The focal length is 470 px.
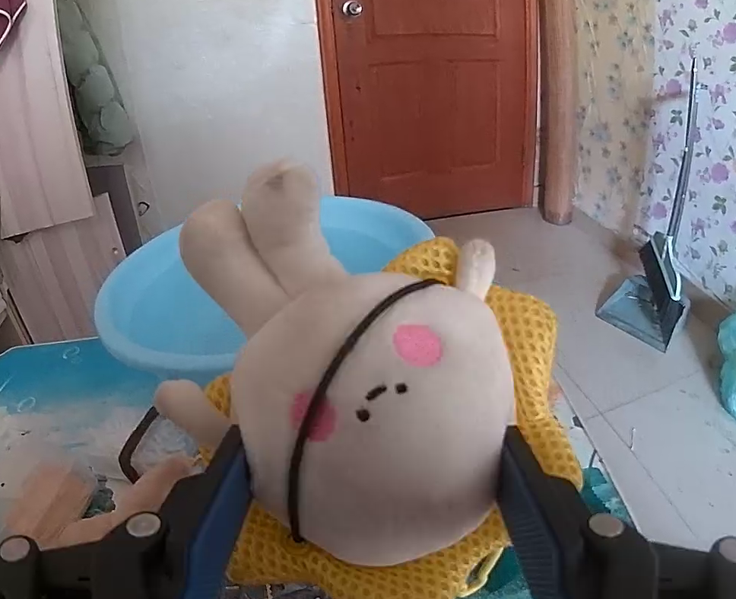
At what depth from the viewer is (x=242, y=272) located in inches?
4.77

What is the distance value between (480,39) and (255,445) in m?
1.877

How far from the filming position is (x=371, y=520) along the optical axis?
93mm

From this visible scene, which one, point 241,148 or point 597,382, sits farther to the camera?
point 241,148

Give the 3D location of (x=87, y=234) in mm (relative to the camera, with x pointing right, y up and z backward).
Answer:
(-703, 166, -1014)

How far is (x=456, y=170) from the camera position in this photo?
1859mm

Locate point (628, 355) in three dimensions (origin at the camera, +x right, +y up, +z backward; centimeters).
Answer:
(71.6, -15.0, -113.6)

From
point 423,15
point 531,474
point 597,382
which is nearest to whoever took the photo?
point 531,474

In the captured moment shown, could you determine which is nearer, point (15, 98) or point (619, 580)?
point (619, 580)

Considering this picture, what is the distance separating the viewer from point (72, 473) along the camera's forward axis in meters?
0.266

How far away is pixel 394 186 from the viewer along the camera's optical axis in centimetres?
183.2

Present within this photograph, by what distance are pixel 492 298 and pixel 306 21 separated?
5.372 feet

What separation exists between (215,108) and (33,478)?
1516 mm

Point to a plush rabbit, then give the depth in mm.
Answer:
(381, 406), 95 mm

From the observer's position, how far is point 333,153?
1703 mm

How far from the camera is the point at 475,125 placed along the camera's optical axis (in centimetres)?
177.3

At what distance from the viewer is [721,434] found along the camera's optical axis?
0.851 metres

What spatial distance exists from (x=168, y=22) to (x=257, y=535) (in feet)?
5.525
